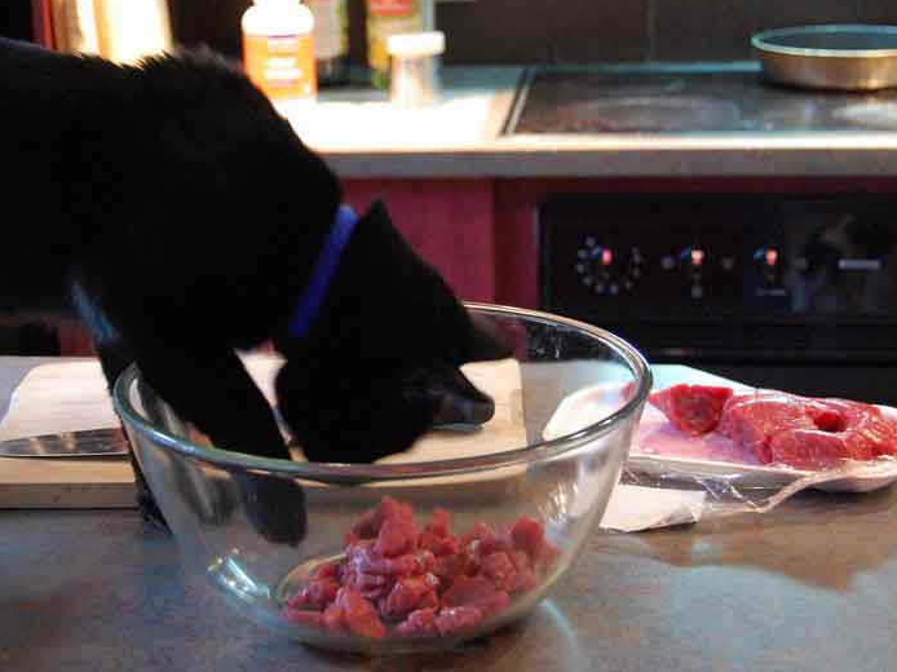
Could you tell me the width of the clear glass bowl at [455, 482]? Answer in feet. Approximately 0.8 ft
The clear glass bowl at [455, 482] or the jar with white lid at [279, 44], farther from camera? The jar with white lid
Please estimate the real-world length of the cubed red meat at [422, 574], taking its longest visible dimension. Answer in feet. Approximately 0.5 ft
